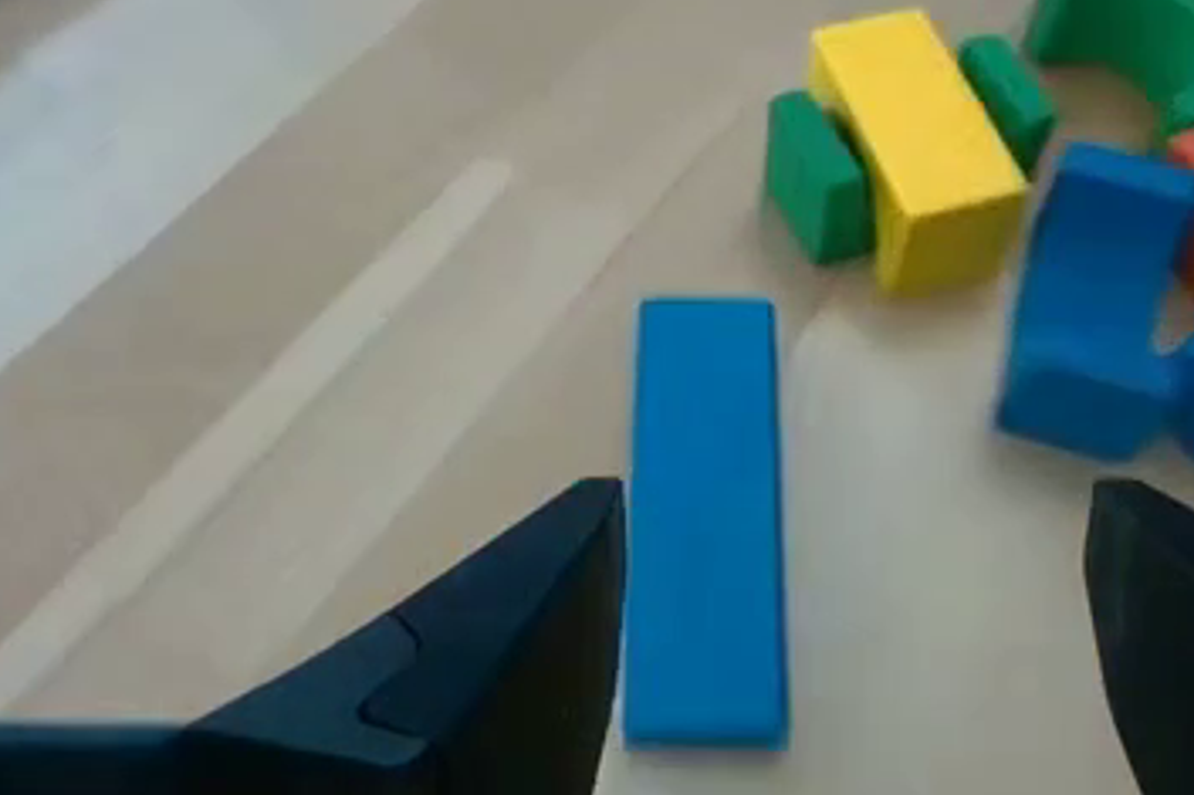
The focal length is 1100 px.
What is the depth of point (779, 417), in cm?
23.7
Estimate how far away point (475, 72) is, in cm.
28.7
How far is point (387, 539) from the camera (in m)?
0.22
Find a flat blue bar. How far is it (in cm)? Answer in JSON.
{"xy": [712, 519], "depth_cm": 20.8}
